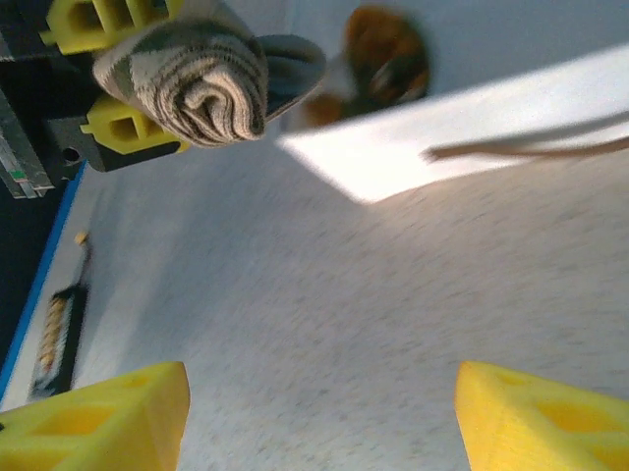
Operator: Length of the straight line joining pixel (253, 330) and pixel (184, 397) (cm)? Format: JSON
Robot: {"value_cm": 25.3}
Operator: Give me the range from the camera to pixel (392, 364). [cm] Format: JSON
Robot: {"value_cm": 26.0}
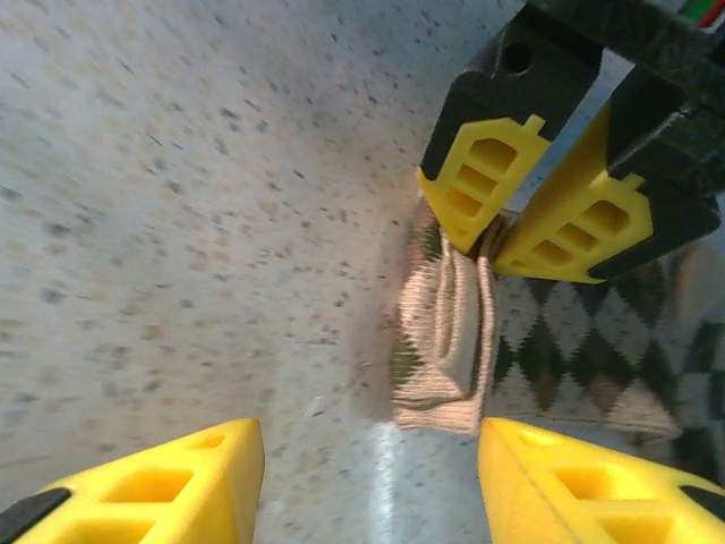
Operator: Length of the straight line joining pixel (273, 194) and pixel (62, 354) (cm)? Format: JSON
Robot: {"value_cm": 7.1}
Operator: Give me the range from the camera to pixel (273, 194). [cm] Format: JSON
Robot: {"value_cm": 13.9}
